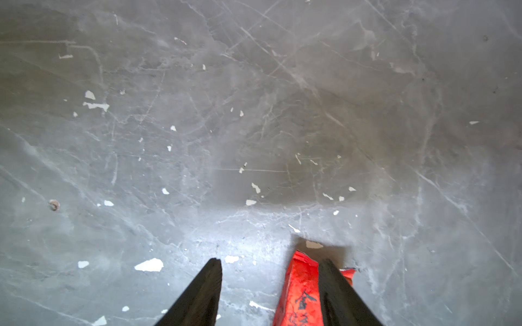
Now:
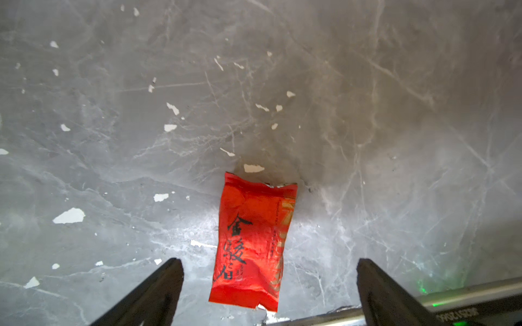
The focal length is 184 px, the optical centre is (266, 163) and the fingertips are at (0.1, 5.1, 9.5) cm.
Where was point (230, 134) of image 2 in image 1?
[298, 214]
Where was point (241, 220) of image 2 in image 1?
[307, 296]
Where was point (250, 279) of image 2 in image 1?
out of view
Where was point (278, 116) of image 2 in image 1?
[340, 205]
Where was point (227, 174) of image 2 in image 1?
[297, 251]
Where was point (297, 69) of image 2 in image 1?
[359, 171]
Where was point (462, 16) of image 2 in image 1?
[491, 148]
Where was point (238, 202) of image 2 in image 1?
[305, 279]
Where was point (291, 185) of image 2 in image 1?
[350, 270]
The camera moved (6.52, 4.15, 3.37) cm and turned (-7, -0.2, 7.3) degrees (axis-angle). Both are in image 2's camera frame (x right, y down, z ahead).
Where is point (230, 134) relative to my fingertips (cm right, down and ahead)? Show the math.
Same point in image 1: (298, 214)
Lens distortion: small
With the camera's turn undone = (298, 214) rotated by (7, 0.2, -7.3) degrees = (303, 186)
Parallax in x = 303 - 230 = 73 px
Pixels from centre = 303 - 266 = 37 px
Depth = (focal length · move right - pixels from centre · move ahead) / parallax = (184 · 6.52 - 37 · 3.37) / 73 = (1199.68 - 124.69) / 73 = 1074.99 / 73 = 14.7 cm
Right of the camera = (x - centre x) · depth / focal length = (230 - 266) · 14.7 / 184 = -2.9 cm
Down from the camera = (y - centre y) · depth / focal length = (134 - 163) · 14.7 / 184 = -2.3 cm
From the fingertips = (right, down, depth) - fingertips = (-2.9, -2.3, 14.7) - (0.1, 5.1, 9.5) = (-3.0, -7.4, 5.2) cm
Between the fingers? no
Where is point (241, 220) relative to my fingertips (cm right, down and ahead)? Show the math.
Same point in image 1: (307, 296)
Lens distortion: small
With the camera's turn undone = (307, 296) rotated by (7, 0.2, -7.3) degrees = (319, 259)
Parallax in x = 319 - 241 = 78 px
Pixels from centre = 319 - 266 = 53 px
Depth = (focal length · move right - pixels from centre · move ahead) / parallax = (184 · 6.52 - 53 · 3.37) / 78 = (1199.68 - 178.61) / 78 = 1021.07 / 78 = 13.1 cm
Right of the camera ≈ -1.8 cm
Down from the camera ≈ 3.8 cm
From the fingertips = (right, down, depth) - fingertips = (-1.8, 3.8, 13.1) - (0.1, 5.1, 9.5) = (-1.9, -1.3, 3.6) cm
Between the fingers? no
